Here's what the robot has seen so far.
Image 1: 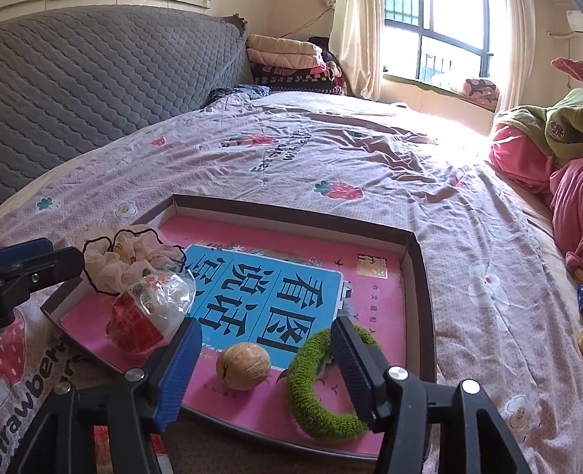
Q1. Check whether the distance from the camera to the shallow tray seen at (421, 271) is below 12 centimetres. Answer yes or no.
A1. No

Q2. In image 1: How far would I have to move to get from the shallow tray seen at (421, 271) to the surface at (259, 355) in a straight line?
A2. 15.9 centimetres

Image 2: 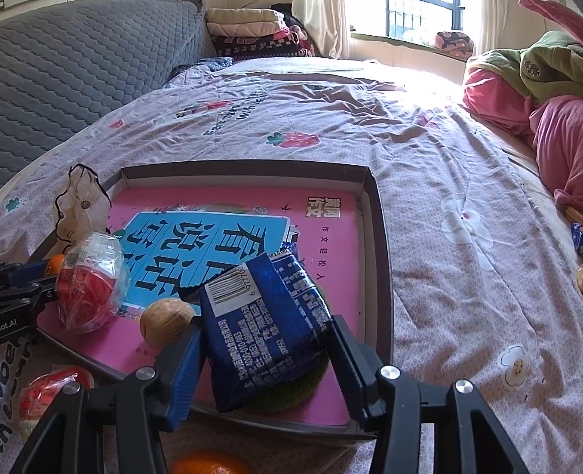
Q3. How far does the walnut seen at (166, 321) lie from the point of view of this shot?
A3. 12.1 centimetres

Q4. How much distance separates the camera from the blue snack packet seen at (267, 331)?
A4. 9.6 centimetres

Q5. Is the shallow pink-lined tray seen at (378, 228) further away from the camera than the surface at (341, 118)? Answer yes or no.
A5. No

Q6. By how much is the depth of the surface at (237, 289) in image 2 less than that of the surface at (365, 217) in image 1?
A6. 23.2 centimetres

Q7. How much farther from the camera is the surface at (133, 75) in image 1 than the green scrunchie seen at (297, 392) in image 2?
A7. 60.3 centimetres

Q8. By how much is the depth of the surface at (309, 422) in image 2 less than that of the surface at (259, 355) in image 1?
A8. 4.1 centimetres

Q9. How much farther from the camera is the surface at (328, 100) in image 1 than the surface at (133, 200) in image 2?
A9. 97.4 centimetres

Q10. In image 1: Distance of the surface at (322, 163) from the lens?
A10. 47.5 centimetres

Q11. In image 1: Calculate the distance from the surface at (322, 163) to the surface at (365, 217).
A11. 17.6 centimetres

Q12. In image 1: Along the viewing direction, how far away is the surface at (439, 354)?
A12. 17.8 centimetres

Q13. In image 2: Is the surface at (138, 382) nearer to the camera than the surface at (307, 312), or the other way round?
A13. The surface at (138, 382)

